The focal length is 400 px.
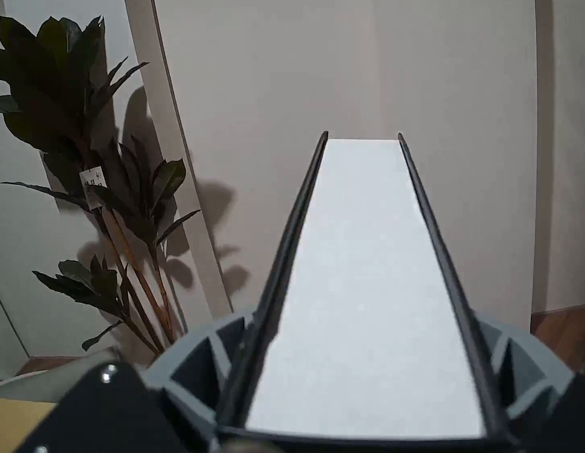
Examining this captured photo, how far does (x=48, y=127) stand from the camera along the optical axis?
3.845 ft

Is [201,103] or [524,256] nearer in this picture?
[524,256]

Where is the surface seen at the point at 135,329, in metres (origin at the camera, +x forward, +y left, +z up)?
(1.526, 0.587, -0.382)

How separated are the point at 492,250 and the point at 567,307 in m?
0.674

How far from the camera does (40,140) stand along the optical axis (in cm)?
118.1

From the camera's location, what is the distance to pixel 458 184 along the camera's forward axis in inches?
50.70

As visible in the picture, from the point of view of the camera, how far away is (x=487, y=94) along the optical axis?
3.772 feet

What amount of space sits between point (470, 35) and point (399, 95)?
294 millimetres

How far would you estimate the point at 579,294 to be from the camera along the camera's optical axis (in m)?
1.594

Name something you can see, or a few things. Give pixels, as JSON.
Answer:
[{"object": "black hardback", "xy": [375, 296]}]

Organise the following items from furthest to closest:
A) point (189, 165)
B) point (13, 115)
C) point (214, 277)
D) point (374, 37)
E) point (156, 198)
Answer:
point (214, 277) → point (189, 165) → point (156, 198) → point (374, 37) → point (13, 115)

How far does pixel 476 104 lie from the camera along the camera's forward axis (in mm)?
1169

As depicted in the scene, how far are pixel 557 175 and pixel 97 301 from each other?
1.787 m

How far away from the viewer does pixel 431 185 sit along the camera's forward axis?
130.3cm

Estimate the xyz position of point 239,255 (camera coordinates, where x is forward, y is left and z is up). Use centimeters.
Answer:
(176.2, 23.3, -12.7)

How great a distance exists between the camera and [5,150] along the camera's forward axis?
1704mm

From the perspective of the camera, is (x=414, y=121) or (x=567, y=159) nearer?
(x=414, y=121)

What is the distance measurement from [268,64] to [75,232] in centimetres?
99.2
